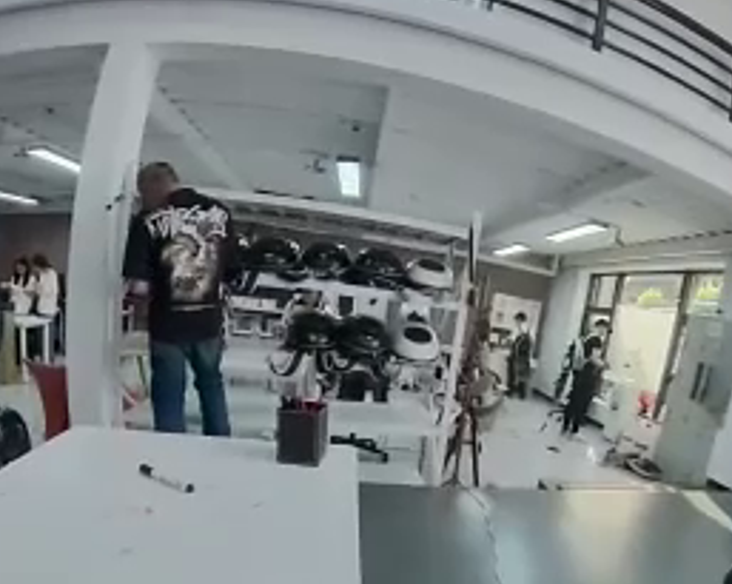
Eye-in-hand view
### Estimate the distance from the camera to point [385, 545].
around 6 feet

### Which is nearer to us in this shot, point [610, 405] or point [368, 292]?
point [368, 292]

### I'm trying to tell which is farther from the camera, point [175, 471] or point [690, 425].
point [690, 425]

### Quick one: depth of point [482, 548]?
around 6 feet

### Determine the distance from point [522, 348] to point [482, 548].
around 12 feet

### Measure how far point [385, 545] and point [690, 425] are from each other.
around 12 feet

### From the camera, how far is point [522, 348]?
around 17 feet

### Calculate the distance from point [610, 405] to point [175, 471].
around 19 feet

